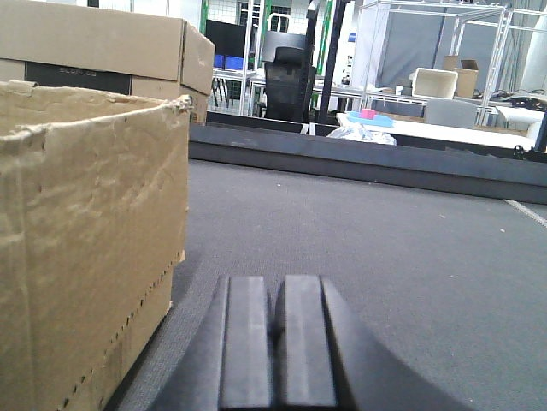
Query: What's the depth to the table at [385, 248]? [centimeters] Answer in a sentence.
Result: Seen from the camera, the table at [385, 248] lies at a depth of 60.5 centimetres.
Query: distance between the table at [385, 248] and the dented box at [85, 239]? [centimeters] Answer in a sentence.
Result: The actual distance between the table at [385, 248] and the dented box at [85, 239] is close to 47.7 centimetres.
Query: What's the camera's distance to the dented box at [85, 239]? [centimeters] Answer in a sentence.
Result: The camera sees the dented box at [85, 239] at a depth of 20.5 centimetres.
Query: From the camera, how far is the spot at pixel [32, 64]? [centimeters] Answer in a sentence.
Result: The camera is separated from the spot at pixel [32, 64] by 96.4 centimetres.
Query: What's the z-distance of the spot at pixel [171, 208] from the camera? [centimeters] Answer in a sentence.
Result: The camera sees the spot at pixel [171, 208] at a depth of 34.1 centimetres.
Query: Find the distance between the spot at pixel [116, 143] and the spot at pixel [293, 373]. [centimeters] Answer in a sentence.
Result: The spot at pixel [116, 143] and the spot at pixel [293, 373] sit about 18.7 centimetres from each other.
